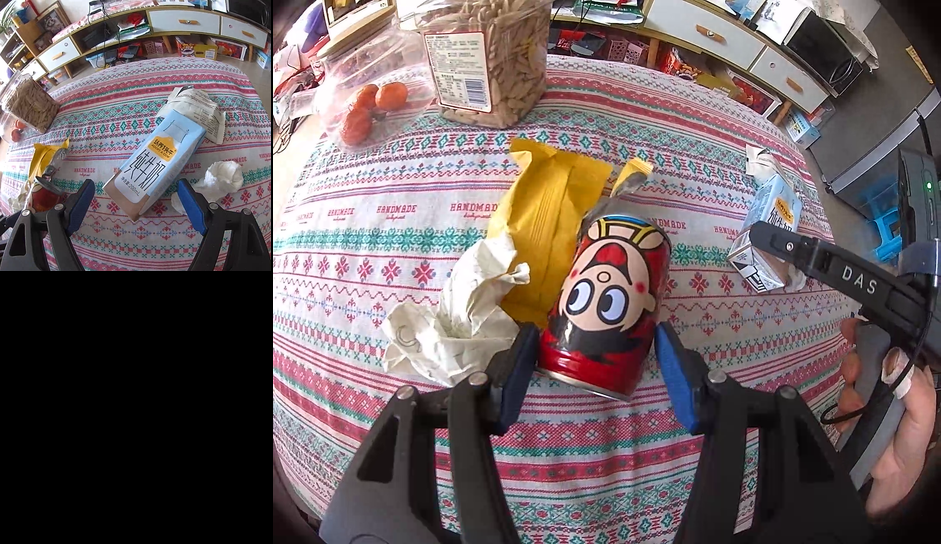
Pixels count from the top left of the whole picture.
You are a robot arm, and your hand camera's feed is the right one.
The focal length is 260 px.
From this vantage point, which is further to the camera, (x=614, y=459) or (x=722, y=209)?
(x=722, y=209)

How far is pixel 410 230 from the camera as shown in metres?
0.146

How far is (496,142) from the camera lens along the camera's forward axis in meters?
0.182

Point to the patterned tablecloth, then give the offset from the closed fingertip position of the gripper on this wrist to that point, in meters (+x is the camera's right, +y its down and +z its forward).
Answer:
(399, 234), offset (-0.140, -0.055, 0.013)

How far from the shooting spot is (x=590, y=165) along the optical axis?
0.167 metres

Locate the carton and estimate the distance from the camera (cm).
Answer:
[772, 202], 18.5 cm

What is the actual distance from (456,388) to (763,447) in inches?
4.10

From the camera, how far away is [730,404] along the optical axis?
61 mm

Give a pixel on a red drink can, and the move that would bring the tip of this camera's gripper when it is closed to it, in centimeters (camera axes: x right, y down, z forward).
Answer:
[607,306], offset (0.5, -1.8, -2.7)

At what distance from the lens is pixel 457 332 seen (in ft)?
0.358

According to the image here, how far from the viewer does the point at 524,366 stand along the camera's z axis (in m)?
0.091

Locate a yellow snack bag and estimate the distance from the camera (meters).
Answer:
[545, 234], 0.140 meters

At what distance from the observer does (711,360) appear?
0.546 feet

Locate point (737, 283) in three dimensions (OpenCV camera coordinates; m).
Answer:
(0.120, 0.017, 0.193)

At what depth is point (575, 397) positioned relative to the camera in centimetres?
13.6

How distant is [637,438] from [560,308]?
107mm

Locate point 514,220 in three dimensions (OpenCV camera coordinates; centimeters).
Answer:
(-4.6, -2.4, 13.8)

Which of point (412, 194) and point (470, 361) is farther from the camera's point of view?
point (412, 194)

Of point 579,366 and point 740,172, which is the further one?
point 740,172

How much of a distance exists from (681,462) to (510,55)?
31.7 cm
